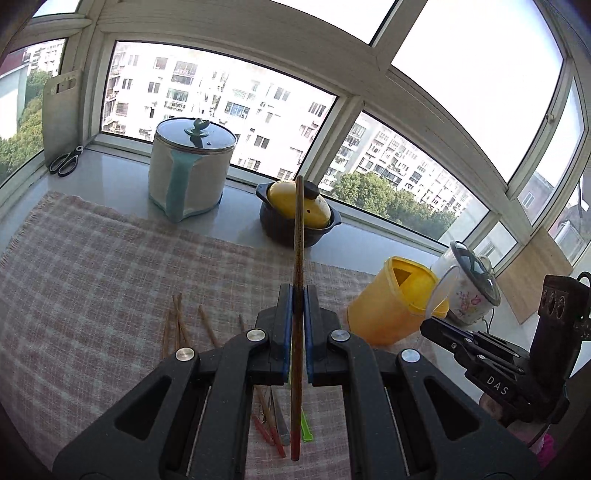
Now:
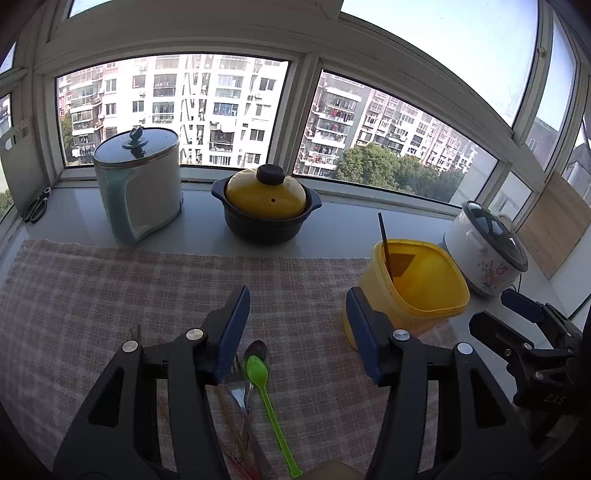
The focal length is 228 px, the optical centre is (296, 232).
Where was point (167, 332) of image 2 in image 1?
[207, 303]
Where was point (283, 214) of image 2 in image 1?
[314, 224]
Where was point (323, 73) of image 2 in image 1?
[362, 112]
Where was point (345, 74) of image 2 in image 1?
[378, 118]
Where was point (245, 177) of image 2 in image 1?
[286, 186]
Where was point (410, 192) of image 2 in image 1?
[403, 225]
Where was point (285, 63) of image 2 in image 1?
[333, 96]
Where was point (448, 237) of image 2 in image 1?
[434, 269]
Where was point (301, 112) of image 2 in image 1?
[337, 142]
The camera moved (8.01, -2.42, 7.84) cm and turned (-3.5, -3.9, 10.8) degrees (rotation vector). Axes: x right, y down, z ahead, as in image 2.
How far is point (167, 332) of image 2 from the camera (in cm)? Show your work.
Same point in image 1: (207, 303)
Lens distortion: too large to triangulate
Depth by eye ≈ 24.6 cm
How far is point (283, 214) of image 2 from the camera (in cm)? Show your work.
Same point in image 1: (314, 224)
Lens distortion: small
Without the rotation = (314, 224) rotated by (3.5, 3.9, -10.8) degrees = (327, 205)
Shift in x = 327 − 283 = 44 px
Pixels from centre = 327 − 296 = 31 px
Depth = (focal length × move right − pixels from centre × move ahead) ÷ shift = (228 × 8.01 − 31 × 7.84) ÷ 44 = (1826.28 − 243.04) ÷ 44 = 1583.24 ÷ 44 = 36.0 cm
